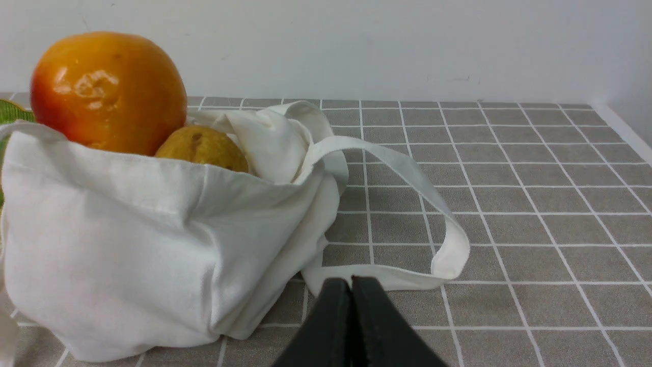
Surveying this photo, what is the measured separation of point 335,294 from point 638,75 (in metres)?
0.610

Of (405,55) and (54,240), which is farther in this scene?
(405,55)

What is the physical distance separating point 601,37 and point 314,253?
45.0 cm

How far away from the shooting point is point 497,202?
16.61 inches

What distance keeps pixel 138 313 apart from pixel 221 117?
16.3cm

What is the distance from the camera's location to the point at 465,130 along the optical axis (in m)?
0.532

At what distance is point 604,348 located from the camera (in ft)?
0.973

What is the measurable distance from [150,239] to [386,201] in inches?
9.30

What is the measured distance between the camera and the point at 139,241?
22.8cm

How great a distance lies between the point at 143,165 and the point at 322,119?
0.232 metres

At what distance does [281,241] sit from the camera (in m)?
0.263

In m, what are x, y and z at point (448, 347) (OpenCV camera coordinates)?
(0.072, 0.099, 0.297)

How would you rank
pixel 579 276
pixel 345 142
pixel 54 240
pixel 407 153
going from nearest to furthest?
pixel 54 240 → pixel 345 142 → pixel 579 276 → pixel 407 153

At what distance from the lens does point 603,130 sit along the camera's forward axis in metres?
0.530

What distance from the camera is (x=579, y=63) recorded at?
552 millimetres

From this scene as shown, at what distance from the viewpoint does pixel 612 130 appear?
1.737 feet

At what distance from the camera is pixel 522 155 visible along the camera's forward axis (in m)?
0.487

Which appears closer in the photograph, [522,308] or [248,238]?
[248,238]

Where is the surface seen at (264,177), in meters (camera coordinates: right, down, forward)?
(-0.047, -0.010, 0.305)

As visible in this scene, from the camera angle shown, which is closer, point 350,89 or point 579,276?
point 579,276

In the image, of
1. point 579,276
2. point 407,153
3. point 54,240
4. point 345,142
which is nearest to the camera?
point 54,240

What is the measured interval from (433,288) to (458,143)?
0.225 m

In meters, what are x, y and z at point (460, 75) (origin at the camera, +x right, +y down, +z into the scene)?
(0.151, -0.142, 0.562)
